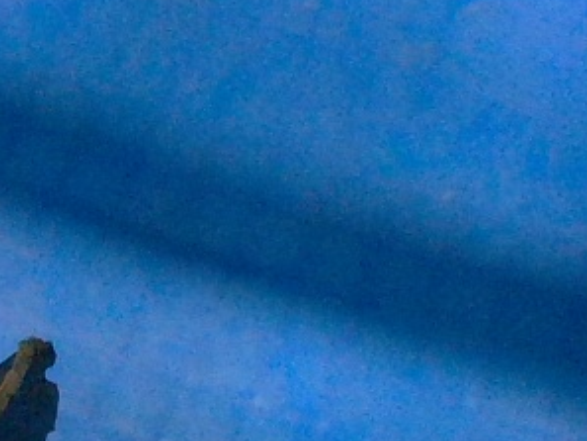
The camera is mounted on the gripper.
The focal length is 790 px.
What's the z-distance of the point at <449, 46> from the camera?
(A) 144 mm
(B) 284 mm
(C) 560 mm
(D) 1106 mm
(B) 284 mm

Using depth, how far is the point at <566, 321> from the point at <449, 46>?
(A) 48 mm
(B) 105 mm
(B) 105 mm

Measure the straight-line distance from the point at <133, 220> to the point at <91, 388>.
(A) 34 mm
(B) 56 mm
(B) 56 mm

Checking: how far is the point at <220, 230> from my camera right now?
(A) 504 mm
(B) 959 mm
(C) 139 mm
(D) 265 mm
(D) 265 mm

